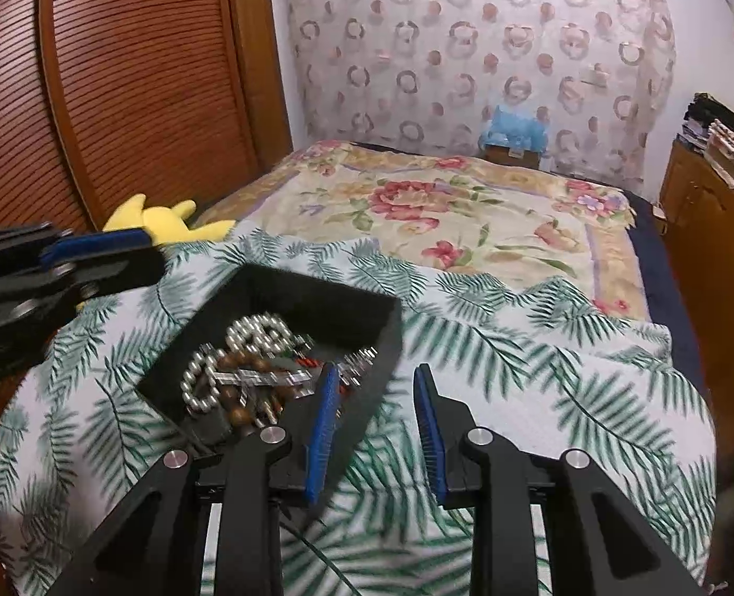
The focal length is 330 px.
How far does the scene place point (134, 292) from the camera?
32.1 centimetres

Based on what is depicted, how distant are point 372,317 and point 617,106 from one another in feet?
6.286

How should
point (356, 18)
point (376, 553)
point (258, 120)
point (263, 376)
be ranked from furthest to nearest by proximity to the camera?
1. point (356, 18)
2. point (258, 120)
3. point (263, 376)
4. point (376, 553)

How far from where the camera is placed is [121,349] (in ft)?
0.844

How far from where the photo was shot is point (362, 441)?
0.607 feet

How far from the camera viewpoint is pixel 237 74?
964 mm

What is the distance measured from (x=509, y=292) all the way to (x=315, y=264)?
402 millimetres

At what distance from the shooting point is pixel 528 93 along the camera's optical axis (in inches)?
53.68

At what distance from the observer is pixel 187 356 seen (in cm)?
19.9

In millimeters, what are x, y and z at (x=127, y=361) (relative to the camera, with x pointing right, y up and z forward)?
(-231, -62, 247)

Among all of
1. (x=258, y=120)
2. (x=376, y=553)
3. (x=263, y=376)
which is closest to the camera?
(x=376, y=553)

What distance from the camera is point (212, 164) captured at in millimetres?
1030

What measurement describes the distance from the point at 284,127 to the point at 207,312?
2228 millimetres

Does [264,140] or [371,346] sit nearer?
[371,346]

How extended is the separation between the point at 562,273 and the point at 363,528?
73.8 centimetres

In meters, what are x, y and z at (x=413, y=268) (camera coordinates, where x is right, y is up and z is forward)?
(0.105, 0.067, 0.721)

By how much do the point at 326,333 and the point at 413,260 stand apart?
1.825ft

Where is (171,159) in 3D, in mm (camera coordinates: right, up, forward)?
(-649, 453, 860)

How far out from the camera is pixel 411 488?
6.37 inches

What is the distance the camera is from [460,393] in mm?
202

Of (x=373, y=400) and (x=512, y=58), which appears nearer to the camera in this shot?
(x=373, y=400)

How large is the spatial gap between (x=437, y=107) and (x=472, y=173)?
0.867 meters
